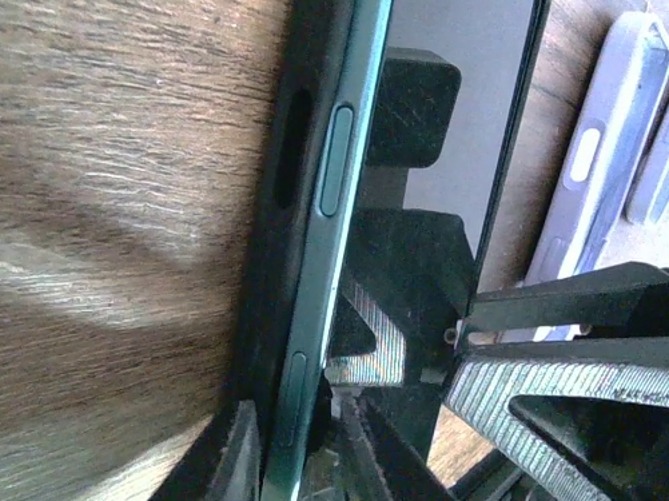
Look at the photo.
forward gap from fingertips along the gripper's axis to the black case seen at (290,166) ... 0.011m.
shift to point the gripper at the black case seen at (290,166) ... 0.001m left / 0.046m up.
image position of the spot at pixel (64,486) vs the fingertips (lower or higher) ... Lower.
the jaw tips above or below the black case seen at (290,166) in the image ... Below.
